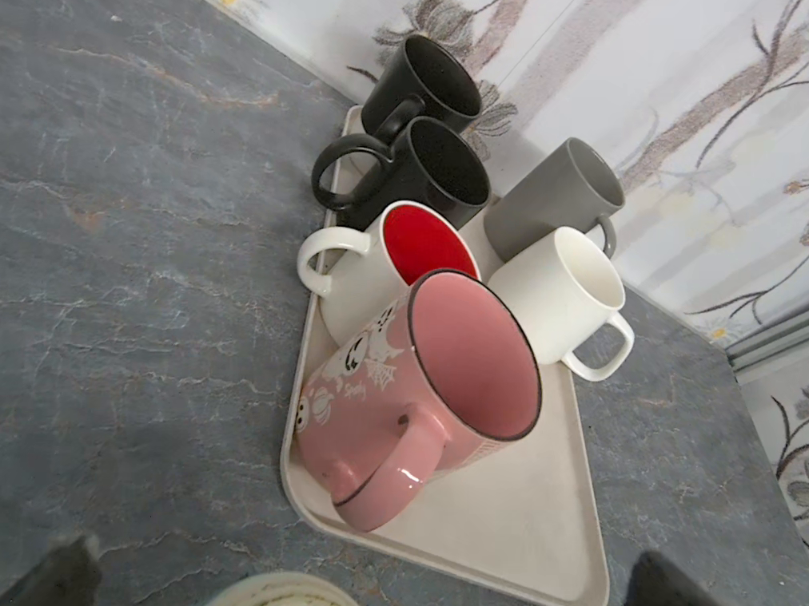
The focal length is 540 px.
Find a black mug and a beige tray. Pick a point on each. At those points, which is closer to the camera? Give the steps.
Black mug: at (397, 102), depth ≈ 43.1 cm
Beige tray: at (498, 524), depth ≈ 37.0 cm
Comparison: 37.0 < 43.1
Closer to the camera: beige tray
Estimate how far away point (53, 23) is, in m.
0.375
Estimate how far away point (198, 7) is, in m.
0.482
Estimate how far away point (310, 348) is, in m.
0.353
